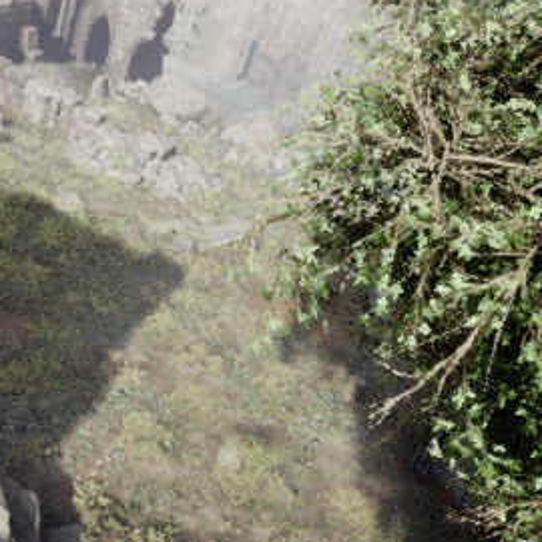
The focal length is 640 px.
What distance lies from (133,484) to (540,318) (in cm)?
970

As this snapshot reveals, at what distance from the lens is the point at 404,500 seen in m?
14.2

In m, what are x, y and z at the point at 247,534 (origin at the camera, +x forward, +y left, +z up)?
(12.02, 0.50, -4.83)

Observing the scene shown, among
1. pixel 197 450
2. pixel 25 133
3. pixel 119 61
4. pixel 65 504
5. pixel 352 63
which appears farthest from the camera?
pixel 352 63

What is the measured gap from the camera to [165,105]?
29.7 meters

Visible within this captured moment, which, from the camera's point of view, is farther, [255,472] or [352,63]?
[352,63]

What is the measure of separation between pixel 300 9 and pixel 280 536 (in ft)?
175

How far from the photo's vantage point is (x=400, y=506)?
13981 mm

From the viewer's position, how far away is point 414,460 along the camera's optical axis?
1526cm

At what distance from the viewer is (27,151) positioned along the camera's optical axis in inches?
867

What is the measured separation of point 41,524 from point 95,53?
3255cm

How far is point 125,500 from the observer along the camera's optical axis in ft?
38.1

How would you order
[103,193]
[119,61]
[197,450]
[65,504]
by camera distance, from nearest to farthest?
[65,504]
[197,450]
[103,193]
[119,61]

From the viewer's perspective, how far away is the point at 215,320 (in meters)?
17.4

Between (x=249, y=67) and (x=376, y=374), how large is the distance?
150ft

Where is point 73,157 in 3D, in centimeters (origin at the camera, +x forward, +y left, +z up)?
(2269, 731, 418)

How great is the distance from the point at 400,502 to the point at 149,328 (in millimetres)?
6937

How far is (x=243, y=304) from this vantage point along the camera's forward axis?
18481 mm

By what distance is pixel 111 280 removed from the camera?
17187 mm

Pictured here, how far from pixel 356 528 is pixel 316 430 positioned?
2.60 meters

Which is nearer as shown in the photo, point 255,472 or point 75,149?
point 255,472

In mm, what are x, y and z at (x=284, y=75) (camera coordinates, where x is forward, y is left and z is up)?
(53773, -813, 16553)
